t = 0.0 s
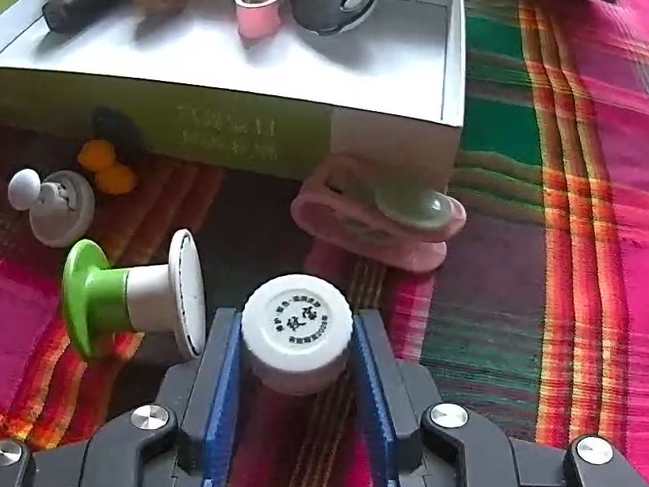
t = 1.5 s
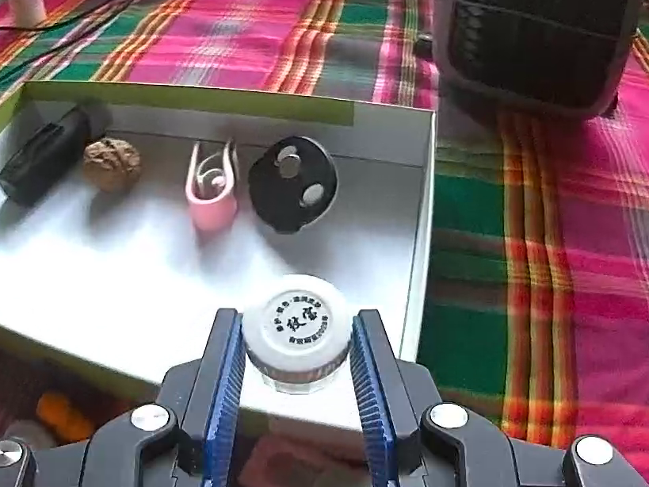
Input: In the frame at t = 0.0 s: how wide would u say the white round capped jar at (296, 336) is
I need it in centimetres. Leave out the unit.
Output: 2.6
